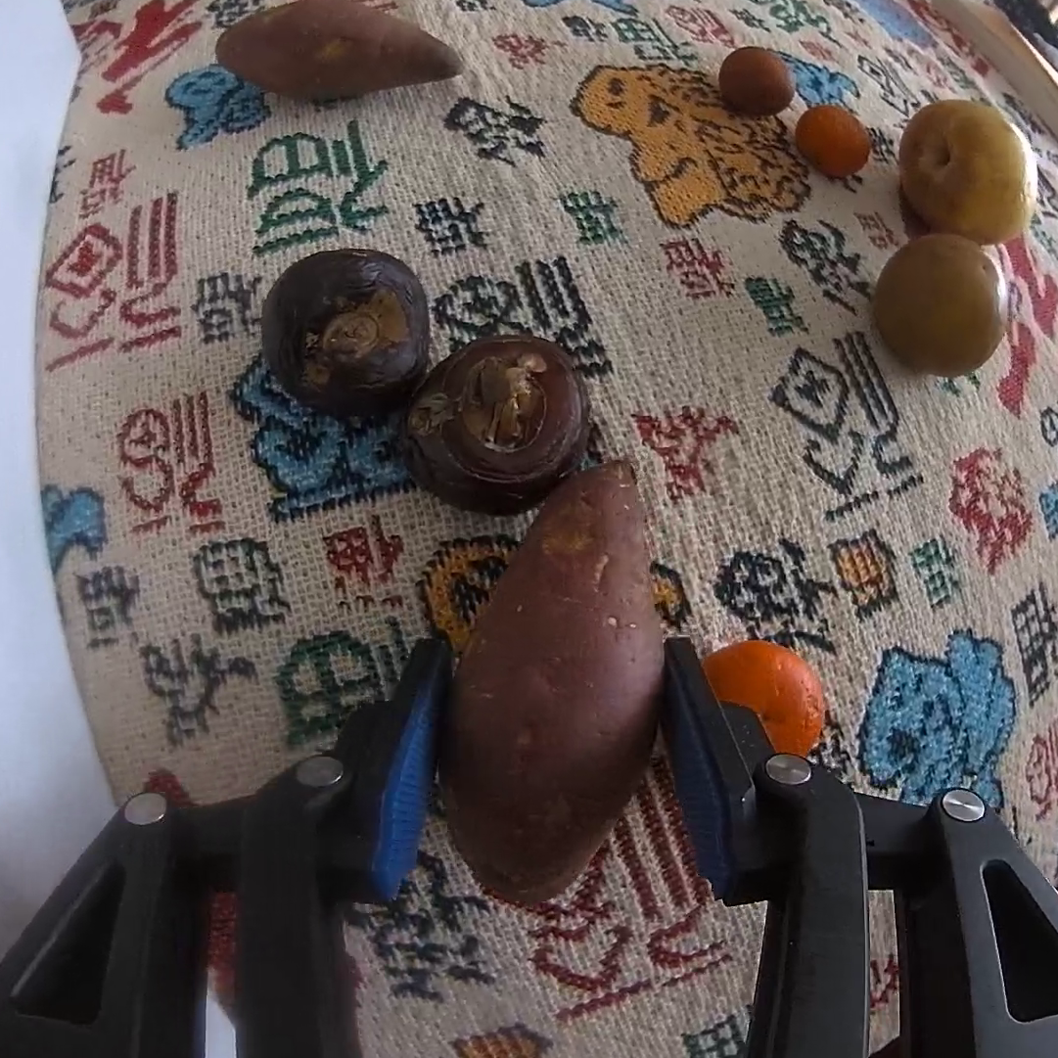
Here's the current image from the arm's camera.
Query: For reaching the small orange fruit near x=832, y=139, does the brown sweet potato go up or down in the picture?
(A) up
(B) down
Result: A
Query: When the brown sweet potato is moved to the small orange fruit near x=832, y=139, does it go right or left in the photo?
(A) right
(B) left
Result: A
Query: Is the brown sweet potato wider than what fits between fingers that open to 8.6 cm?
(A) Yes
(B) No
Result: B
Query: Judging by depth from the camera, is the brown sweet potato farther or closer than the small orange fruit near x=832, y=139?
(A) farther
(B) closer
Result: B
